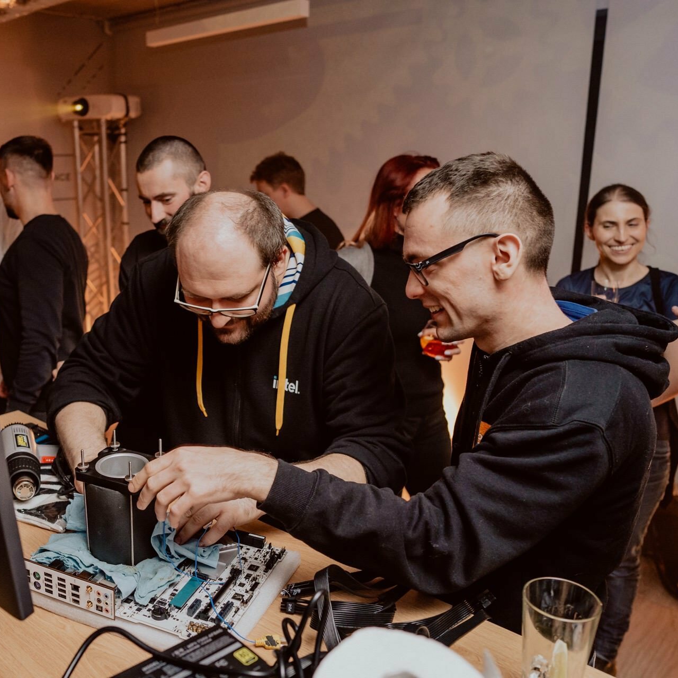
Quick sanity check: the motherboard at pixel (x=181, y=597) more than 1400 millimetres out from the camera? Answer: no
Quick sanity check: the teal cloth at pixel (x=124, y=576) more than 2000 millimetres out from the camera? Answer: no
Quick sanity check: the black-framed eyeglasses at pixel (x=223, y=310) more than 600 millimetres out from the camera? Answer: yes
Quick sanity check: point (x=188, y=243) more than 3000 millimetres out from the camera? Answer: no
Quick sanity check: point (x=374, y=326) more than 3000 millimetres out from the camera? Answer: no
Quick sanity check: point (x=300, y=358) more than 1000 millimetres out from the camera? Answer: yes
